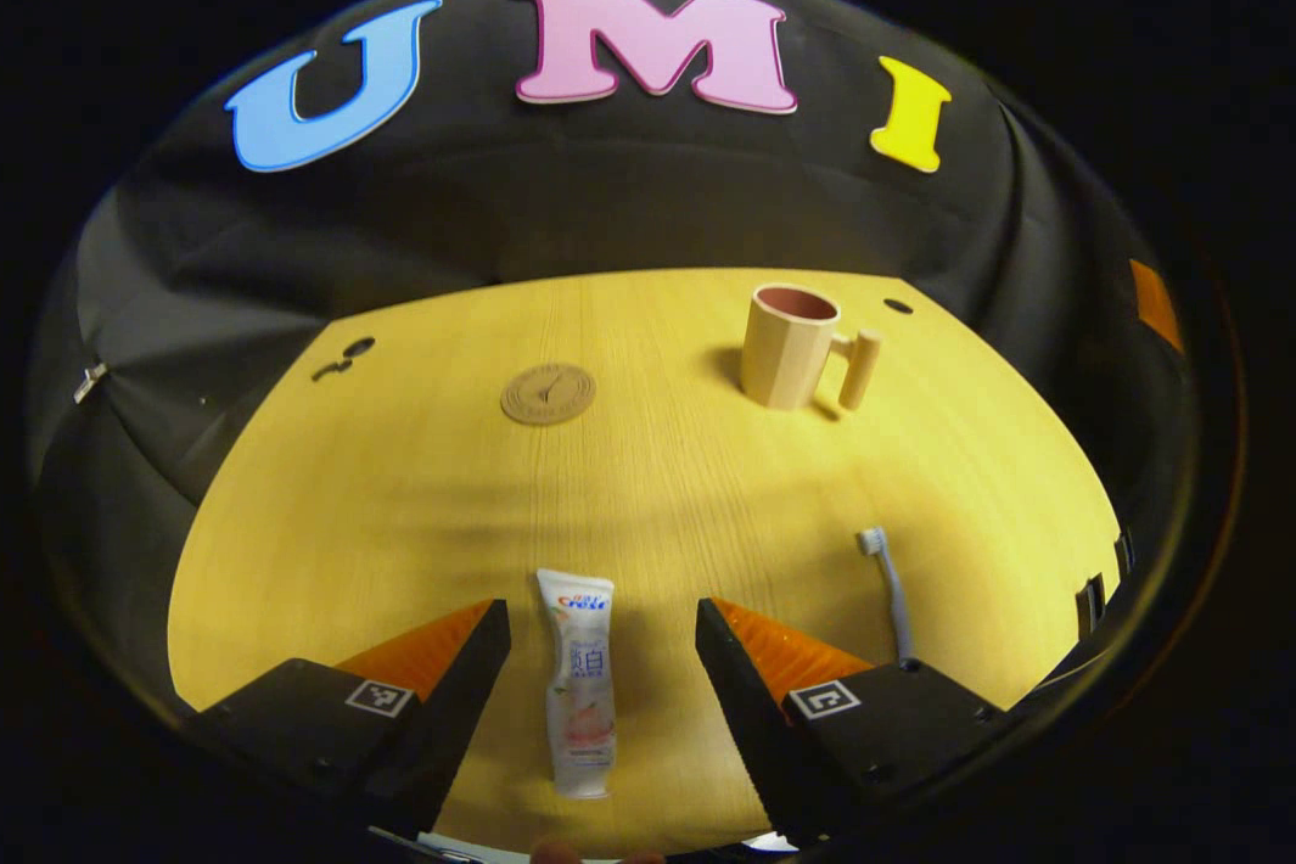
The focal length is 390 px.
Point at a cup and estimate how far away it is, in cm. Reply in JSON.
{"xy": [790, 346], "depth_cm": 29.0}
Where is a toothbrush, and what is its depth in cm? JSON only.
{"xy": [890, 589], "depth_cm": 20.0}
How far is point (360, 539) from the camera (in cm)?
25.4
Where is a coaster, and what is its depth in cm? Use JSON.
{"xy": [548, 393], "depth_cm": 37.4}
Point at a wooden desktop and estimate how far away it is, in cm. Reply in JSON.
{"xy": [376, 499], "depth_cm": 28.4}
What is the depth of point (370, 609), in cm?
21.3
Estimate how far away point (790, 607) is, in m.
0.206
